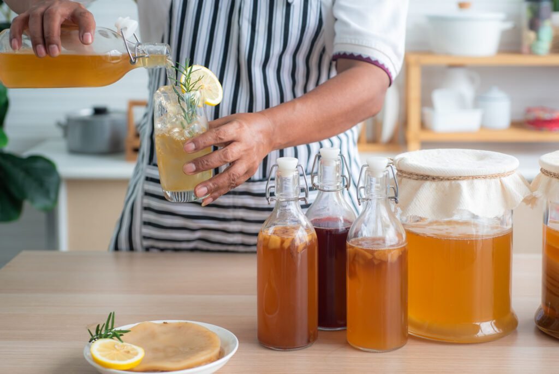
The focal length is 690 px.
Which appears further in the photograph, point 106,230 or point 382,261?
point 106,230

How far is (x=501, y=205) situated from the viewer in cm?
93

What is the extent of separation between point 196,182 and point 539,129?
6.79 ft

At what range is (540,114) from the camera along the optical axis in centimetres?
275

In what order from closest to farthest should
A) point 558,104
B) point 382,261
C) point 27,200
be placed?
point 382,261, point 27,200, point 558,104

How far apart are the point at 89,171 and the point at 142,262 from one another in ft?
4.05

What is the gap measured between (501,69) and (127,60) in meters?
2.26

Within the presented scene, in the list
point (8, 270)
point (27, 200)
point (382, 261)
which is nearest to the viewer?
point (382, 261)

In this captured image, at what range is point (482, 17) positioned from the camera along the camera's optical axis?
258 cm

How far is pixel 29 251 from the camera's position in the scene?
1469 mm

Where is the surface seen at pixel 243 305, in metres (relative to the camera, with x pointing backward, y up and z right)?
(-1.14, -0.20, -0.06)

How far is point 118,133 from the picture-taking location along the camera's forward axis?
2721 mm

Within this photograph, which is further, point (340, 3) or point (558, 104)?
point (558, 104)

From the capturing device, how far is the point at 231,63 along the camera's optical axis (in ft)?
4.76

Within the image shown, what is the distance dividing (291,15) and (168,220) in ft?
1.66

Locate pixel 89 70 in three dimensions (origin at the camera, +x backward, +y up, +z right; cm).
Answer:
(-109, 18, -30)

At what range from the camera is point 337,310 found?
1007 millimetres

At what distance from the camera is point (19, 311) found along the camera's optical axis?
112cm

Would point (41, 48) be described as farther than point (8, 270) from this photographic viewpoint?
No

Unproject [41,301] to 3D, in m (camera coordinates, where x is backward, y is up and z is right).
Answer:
(-1.17, -0.19, -0.40)

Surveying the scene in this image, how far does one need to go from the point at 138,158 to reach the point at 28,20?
1.85ft

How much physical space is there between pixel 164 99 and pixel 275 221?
0.25 m

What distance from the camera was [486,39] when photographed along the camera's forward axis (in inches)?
103
